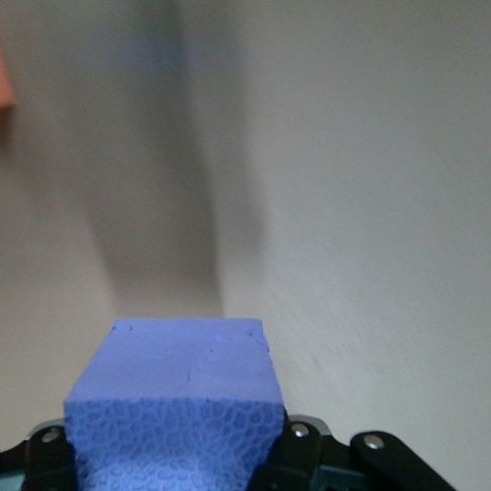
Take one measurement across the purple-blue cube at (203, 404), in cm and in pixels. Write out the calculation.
True size ≈ 5.8 cm
Endpoints: (64, 404), (282, 404)
Size in pixels = 282 - 64 = 218 px
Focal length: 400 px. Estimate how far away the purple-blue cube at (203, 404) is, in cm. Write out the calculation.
Depth = focal length * true size / size in pixels = 400 * 5.8 / 218 = 10.6 cm
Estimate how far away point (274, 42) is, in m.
0.216
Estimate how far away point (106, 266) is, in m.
0.243
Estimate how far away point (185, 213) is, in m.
0.235
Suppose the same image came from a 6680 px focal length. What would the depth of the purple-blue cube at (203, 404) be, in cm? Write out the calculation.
Depth = focal length * true size / size in pixels = 6680 * 5.8 / 218 = 177.7 cm
